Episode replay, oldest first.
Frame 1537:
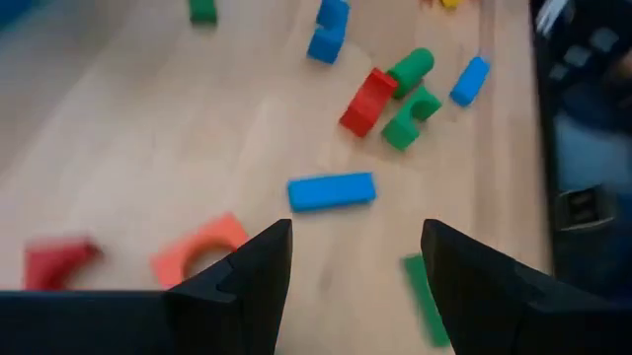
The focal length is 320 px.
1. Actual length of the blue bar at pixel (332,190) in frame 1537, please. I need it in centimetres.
7.7 cm
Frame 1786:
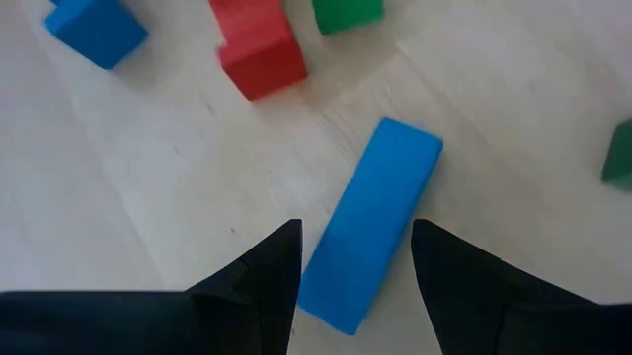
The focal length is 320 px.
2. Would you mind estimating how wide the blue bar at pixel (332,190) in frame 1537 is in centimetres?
2.7 cm
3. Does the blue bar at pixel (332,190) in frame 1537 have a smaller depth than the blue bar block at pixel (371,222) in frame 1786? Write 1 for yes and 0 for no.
0
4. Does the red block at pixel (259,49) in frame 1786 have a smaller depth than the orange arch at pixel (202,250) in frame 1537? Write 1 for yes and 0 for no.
1
